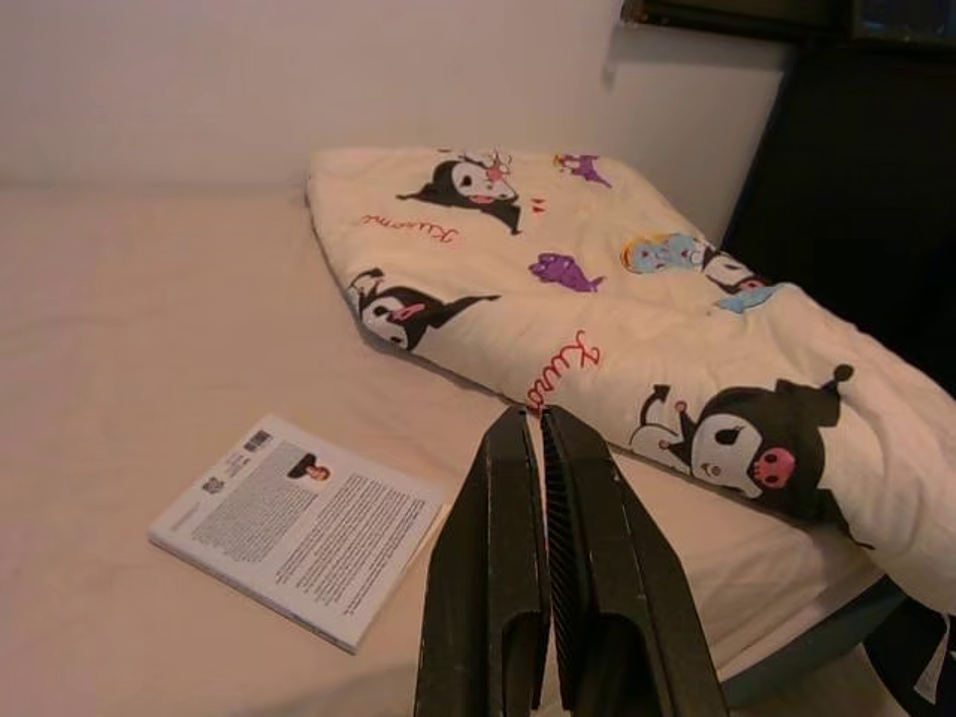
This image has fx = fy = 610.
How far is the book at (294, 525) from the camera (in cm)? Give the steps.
True size ~ 14.9 cm
Endpoints: (254, 597), (338, 447)
Size in pixels = sqrt((338 - 254)**2 + (597 - 447)**2) = 172 px
Depth = focal length * true size / size in pixels = 610 * 14.9 / 172 = 52.8 cm
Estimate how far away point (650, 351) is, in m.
0.66
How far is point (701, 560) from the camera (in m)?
0.56
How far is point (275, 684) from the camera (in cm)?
41.3
